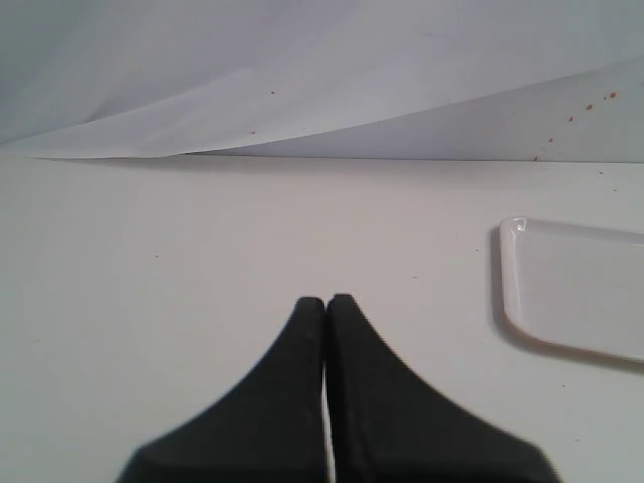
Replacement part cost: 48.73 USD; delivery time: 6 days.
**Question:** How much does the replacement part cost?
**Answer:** The replacement part costs 48.73 USD.

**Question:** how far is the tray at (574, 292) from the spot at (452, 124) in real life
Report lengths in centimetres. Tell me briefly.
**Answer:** Around 29.2 cm.

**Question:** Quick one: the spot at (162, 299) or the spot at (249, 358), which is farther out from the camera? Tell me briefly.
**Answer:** The spot at (162, 299) is the farther one.

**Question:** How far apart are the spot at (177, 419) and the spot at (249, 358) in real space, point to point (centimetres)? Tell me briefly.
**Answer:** About 6.5 cm apart.

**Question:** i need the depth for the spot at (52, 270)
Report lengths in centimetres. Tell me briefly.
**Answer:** I'd estimate 46.3 cm.

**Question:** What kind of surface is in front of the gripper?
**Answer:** A plain, pale, flat surface

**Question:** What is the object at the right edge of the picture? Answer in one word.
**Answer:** Tray

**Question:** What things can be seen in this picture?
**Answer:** A white tray, a white sheet, dark gripper fingers

